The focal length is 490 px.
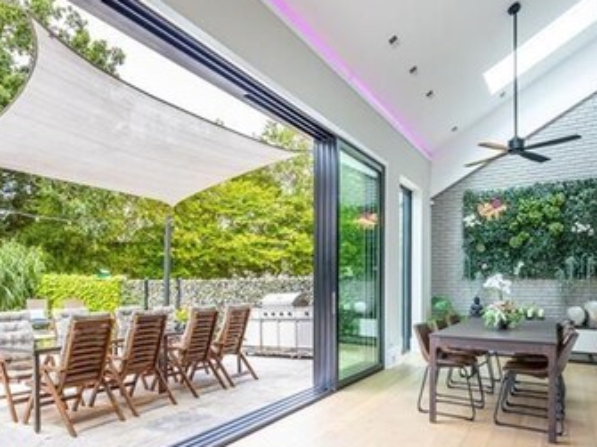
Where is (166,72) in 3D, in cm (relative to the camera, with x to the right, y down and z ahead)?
(-251, -278, 948)

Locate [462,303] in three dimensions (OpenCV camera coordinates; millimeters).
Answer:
(2803, 1435, 8682)

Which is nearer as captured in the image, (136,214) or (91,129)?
(91,129)

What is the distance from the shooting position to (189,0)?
3079 mm

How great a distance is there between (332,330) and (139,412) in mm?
2074

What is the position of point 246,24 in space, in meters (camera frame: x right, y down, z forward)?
(-0.39, -1.40, 3.70)

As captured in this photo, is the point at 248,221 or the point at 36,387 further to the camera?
the point at 248,221

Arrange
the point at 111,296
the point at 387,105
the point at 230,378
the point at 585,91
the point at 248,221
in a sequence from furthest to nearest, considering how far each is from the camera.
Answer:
the point at 248,221
the point at 111,296
the point at 585,91
the point at 387,105
the point at 230,378

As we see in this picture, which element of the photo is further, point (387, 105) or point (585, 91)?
point (585, 91)

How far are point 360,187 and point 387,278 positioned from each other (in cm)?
137

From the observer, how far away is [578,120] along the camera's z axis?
323 inches

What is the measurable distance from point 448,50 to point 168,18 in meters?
3.95

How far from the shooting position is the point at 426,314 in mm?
8515

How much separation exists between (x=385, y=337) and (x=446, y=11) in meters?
3.90

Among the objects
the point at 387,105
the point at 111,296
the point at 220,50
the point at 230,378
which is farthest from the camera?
the point at 111,296

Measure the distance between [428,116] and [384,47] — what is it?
245 centimetres

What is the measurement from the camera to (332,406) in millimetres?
4487

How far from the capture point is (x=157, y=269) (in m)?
12.8

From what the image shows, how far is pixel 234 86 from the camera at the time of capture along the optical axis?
153 inches

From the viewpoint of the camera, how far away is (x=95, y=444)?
10.8 ft

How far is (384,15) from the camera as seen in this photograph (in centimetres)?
487

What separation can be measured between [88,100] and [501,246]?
265 inches

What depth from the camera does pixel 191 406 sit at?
4377 mm
